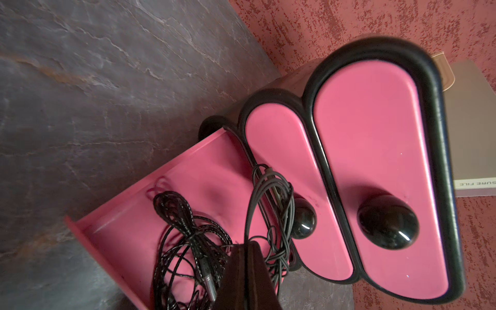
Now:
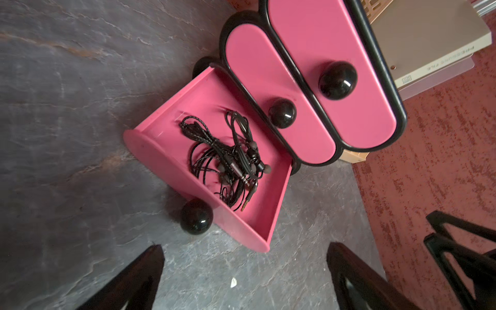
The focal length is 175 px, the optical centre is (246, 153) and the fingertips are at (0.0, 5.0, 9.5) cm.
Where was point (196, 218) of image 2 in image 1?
out of view
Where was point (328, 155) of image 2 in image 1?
[341, 277]
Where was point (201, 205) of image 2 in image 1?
out of view
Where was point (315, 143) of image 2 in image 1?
[328, 257]
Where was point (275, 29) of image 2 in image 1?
[318, 127]
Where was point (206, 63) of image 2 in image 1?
[220, 123]
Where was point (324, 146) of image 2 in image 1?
[338, 265]
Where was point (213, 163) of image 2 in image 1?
[190, 254]
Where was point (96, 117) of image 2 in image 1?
[41, 171]
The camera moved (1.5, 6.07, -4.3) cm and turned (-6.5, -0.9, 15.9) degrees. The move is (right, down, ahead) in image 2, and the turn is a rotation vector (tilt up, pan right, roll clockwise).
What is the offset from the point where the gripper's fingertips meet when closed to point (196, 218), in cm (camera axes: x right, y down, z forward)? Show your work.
In image 1: out of view, so can't triangulate
Estimated depth ≈ 15.3 cm
Right of the camera ≈ -4.3 cm
Down from the camera ≈ 5.3 cm
Offset = (right, down, depth) - fingertips = (-4.3, 5.3, 15.3) - (0.0, 5.0, 9.5) = (-4.3, 0.3, 5.8) cm
Between the fingers? no
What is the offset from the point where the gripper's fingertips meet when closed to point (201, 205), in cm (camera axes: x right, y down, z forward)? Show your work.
In image 1: out of view, so can't triangulate
Estimated depth ≈ 16.0 cm
Right of the camera ≈ -4.1 cm
Down from the camera ≈ 4.4 cm
Offset = (right, down, depth) - fingertips = (-4.1, 4.4, 16.0) - (0.0, 5.0, 9.5) = (-4.1, -0.6, 6.5) cm
Between the fingers? no
